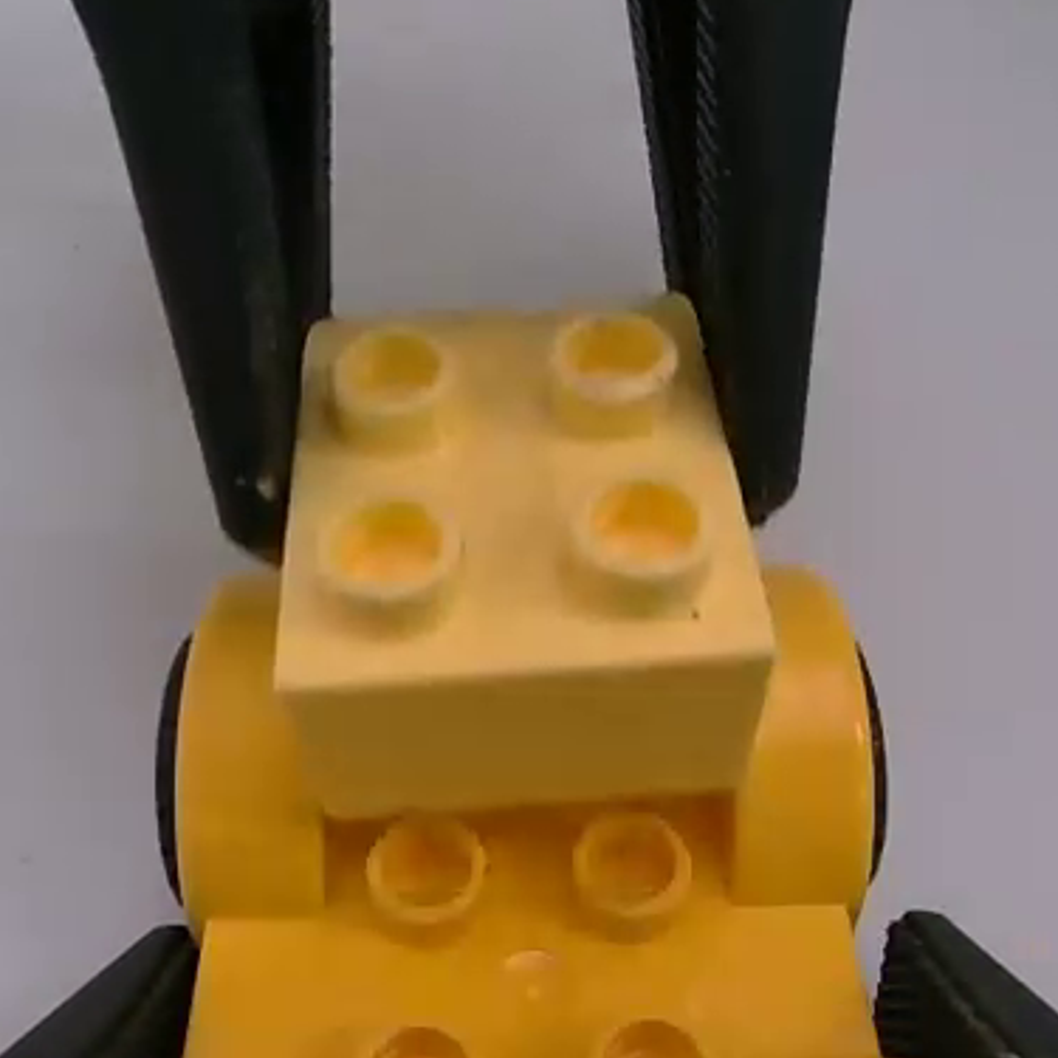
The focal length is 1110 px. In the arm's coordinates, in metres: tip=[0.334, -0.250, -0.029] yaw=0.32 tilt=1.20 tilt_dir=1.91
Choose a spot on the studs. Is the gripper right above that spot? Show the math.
Studs: pixel (430, 867)
Going straight down, the gripper lands at: (546, 985)
Error right in the picture ≈ -0.008 m
Error up in the picture ≈ 0.004 m
Picture right, in the arm's axes = (cos(yaw), sin(yaw)) = (cos(0.32), sin(0.32)) = (0.949, 0.315)
Picture up, in the arm's axes = (-sin(yaw), cos(yaw)) = (-0.315, 0.949)
Move = error right × picture right + error up × picture up = -0.008 × (0.949, 0.315) + 0.004 × (-0.315, 0.949) = (-0.009, 0.001) m
New position = tip + move = (0.334, -0.250) + (-0.009, 0.001) = (0.325, -0.249) m
Length of the move = √((-0.009)² + 0.001²) = 0.009 m
Lined up (within 0.02 m)? 0.009 < 0.02, so yes
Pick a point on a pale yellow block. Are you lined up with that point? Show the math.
Pale yellow block: pixel (523, 478)
Going straight down, the gripper lands at: (546, 985)
Error right in the picture ≈ 0.000 m
Error up in the picture ≈ 0.022 m
Picture right, in the arm's axes = (cos(yaw), sin(yaw)) = (cos(0.32), sin(0.32)) = (0.949, 0.315)
Picture up, in the arm's axes = (-sin(yaw), cos(yaw)) = (-0.315, 0.949)
Move = error right × picture right + error up × picture up = 0.000 × (0.949, 0.315) + 0.022 × (-0.315, 0.949) = (-0.007, 0.021) m
New position = tip + move = (0.334, -0.250) + (-0.007, 0.021) = (0.327, -0.229) m
Length of the move = √((-0.007)² + 0.021²) = 0.022 m
Lined up (within 0.02 m)? 0.022 ≥ 0.02, so no
